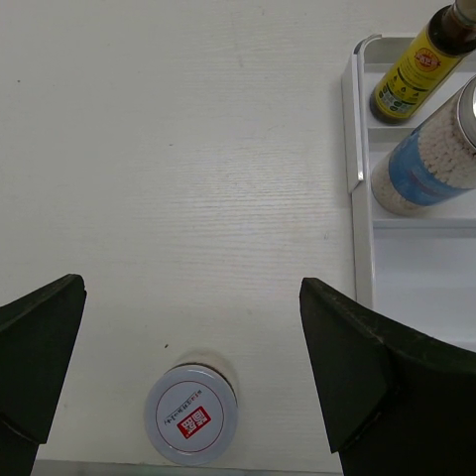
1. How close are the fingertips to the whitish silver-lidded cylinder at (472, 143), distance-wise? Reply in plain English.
Distance from the fingertips to the whitish silver-lidded cylinder at (472, 143): 7.1 inches.
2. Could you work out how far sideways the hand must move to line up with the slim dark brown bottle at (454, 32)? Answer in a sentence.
Relative to the jaws, the side-to-side position of the slim dark brown bottle is 6.5 inches right.
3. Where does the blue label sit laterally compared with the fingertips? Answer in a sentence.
Measured left/right from the fingertips, the blue label sits 6.2 inches right.
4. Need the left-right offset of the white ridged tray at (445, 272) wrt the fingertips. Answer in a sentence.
The left/right gap between the gripper fingers and the white ridged tray measures 8.5 inches right.
